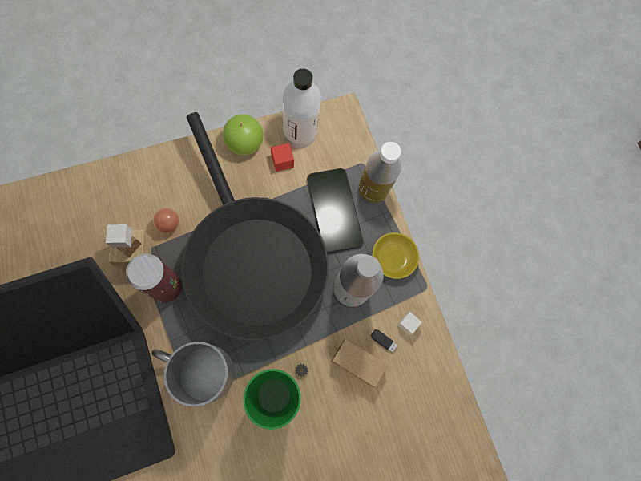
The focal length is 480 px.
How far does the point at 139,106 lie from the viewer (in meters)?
1.77

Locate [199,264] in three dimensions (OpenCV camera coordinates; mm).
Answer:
(-206, 40, 817)

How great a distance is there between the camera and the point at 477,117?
185.7 cm

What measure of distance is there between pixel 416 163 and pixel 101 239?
123.7 cm

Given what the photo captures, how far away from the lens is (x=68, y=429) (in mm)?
738

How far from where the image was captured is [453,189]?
1.77 metres

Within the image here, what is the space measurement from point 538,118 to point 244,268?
4.993ft

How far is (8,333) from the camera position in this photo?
0.69 m

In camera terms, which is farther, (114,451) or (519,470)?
(519,470)

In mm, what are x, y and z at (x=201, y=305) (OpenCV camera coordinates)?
(-193, 106, 783)

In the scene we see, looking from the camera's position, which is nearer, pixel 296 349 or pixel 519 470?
pixel 296 349

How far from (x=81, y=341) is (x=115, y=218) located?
21.8 cm

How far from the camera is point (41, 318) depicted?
0.69 metres

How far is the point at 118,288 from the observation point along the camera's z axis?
2.667 ft

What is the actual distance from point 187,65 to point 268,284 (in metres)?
1.32

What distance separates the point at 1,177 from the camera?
166.8 centimetres

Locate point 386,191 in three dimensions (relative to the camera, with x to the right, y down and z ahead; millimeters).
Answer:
(112, -84, 819)

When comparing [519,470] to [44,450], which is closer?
[44,450]

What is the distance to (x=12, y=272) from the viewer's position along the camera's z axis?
2.652ft

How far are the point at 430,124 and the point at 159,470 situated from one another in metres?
1.51

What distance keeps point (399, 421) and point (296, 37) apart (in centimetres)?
157.7
